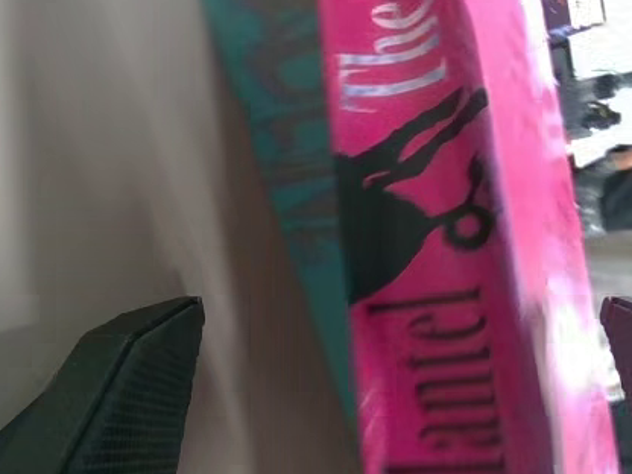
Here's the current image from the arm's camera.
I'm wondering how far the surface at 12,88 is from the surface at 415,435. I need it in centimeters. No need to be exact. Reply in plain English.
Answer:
Straight line: 8 cm.
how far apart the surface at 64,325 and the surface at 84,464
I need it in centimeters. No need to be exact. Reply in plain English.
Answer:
Just about 3 cm.
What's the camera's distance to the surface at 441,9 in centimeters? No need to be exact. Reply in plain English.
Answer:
It's about 8 cm away.
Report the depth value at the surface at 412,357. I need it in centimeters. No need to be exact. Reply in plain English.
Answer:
Estimated at 7 cm.
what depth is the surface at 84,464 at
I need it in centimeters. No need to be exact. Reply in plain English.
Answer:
Close to 6 cm.
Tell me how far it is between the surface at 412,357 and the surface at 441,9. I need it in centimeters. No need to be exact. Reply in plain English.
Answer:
Straight line: 4 cm.
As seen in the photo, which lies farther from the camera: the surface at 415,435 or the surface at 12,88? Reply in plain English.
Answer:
The more distant is the surface at 12,88.
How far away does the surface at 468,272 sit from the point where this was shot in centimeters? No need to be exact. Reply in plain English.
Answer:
That's 7 cm.
